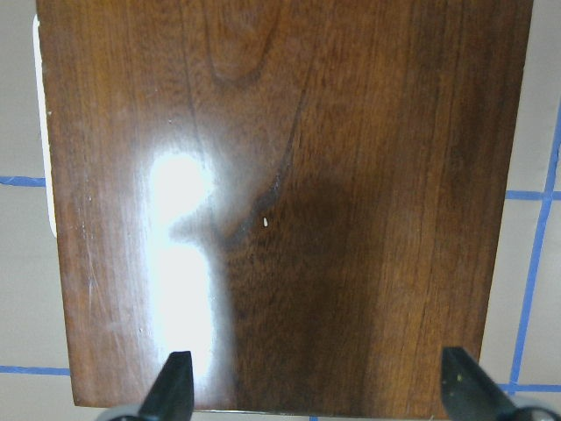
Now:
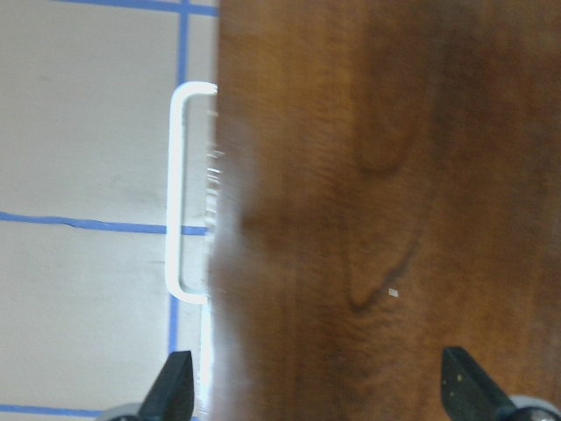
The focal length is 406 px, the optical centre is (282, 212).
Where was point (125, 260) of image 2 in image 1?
hidden
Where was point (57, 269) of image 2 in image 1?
out of view
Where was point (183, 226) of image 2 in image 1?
hidden
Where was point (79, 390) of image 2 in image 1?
[26, 350]
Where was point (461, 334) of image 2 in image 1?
[349, 267]
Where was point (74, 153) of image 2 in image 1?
out of view
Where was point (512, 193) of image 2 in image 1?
[395, 99]
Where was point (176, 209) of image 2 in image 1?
hidden
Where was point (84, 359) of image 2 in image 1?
[28, 318]
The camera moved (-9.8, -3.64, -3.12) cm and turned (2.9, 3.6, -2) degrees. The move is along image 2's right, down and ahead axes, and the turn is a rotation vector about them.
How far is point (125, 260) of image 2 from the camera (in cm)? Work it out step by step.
Match in image 1: hidden, so can't triangulate
Depth ≈ 47.0 cm
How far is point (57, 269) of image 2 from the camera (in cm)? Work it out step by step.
Match in image 1: out of view, so can't triangulate
Depth ≈ 46.8 cm
